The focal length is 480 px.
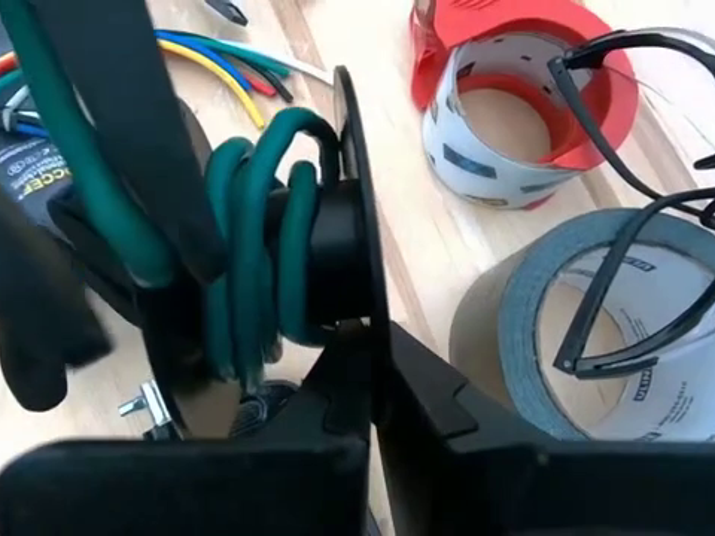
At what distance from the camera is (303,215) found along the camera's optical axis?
0.10 meters

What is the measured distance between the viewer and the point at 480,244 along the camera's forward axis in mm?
263

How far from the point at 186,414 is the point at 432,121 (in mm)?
203

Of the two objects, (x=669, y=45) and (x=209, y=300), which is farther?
(x=669, y=45)

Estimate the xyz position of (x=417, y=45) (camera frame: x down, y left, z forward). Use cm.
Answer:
(-12.7, -3.4, 27.6)

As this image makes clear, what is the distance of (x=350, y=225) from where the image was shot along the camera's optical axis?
0.10 metres

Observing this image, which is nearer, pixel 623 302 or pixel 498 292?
pixel 498 292

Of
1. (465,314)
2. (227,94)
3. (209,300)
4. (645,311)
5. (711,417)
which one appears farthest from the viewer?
(227,94)

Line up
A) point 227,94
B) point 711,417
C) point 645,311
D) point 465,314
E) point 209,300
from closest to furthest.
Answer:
point 209,300 → point 711,417 → point 645,311 → point 465,314 → point 227,94

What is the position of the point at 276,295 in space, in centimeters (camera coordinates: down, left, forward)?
(0.6, 1.7, 10.0)

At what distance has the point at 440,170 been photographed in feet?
0.85

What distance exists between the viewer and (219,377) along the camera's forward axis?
10.1cm

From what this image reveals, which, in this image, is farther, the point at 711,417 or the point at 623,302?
the point at 623,302

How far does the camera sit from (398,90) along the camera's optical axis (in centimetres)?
28.1

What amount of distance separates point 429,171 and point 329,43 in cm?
9.9

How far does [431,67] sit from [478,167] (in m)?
0.08

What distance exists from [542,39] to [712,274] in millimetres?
131

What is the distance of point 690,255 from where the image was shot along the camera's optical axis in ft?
0.62

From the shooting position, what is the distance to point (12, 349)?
0.19 m

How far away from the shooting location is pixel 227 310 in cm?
9.7

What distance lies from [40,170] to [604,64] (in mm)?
276

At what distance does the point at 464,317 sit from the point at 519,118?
125mm

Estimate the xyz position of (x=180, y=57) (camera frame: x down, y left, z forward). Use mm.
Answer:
(-125, 105, 278)
